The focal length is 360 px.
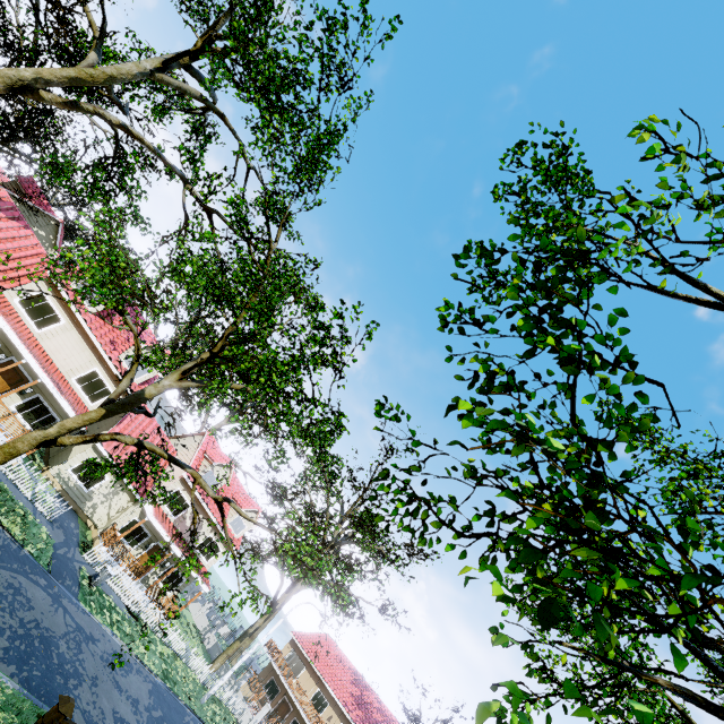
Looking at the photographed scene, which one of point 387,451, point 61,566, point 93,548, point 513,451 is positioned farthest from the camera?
point 387,451

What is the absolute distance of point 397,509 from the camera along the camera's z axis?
3939mm

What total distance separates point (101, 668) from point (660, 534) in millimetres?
21535

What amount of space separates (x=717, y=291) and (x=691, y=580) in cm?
1163

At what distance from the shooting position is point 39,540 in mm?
16422

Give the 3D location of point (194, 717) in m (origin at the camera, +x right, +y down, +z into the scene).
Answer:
(-9.77, 20.70, 21.06)

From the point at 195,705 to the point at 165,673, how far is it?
3.36 metres

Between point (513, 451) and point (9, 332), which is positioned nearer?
point (513, 451)

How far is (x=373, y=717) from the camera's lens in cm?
3566

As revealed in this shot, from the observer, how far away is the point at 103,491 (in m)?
24.0

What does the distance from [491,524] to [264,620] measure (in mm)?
36085

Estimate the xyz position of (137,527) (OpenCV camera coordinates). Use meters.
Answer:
(-15.42, 11.38, 24.86)

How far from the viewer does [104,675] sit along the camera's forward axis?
1484 cm

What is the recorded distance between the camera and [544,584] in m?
1.70

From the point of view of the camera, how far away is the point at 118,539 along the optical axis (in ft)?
73.9

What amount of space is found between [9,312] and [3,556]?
12.0 meters

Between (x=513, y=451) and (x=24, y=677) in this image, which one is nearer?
(x=513, y=451)

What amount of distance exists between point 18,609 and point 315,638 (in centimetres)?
4073

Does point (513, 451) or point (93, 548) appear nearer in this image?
point (513, 451)

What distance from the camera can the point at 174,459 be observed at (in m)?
9.37

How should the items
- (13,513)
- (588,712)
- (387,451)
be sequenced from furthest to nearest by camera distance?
(387,451)
(13,513)
(588,712)

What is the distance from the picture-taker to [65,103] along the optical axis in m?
18.2

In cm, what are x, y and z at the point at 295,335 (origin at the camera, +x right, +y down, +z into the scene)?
(-147, -59, 802)
